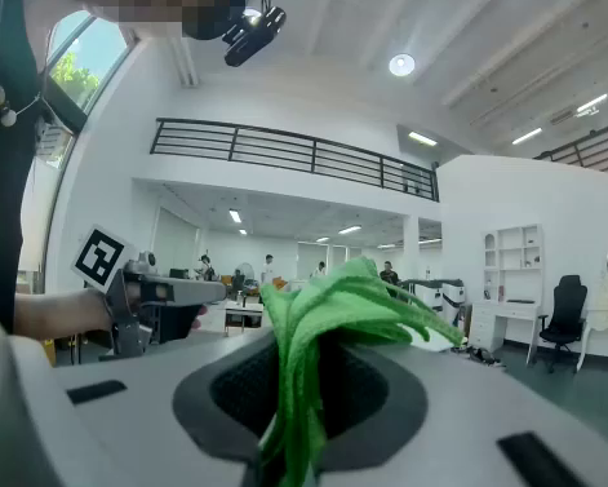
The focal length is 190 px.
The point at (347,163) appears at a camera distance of 3.568 m.
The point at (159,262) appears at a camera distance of 4.139 m.
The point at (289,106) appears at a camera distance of 3.464 m.
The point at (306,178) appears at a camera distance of 3.190 m.
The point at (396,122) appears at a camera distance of 3.998 m.
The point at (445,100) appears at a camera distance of 4.096 m.
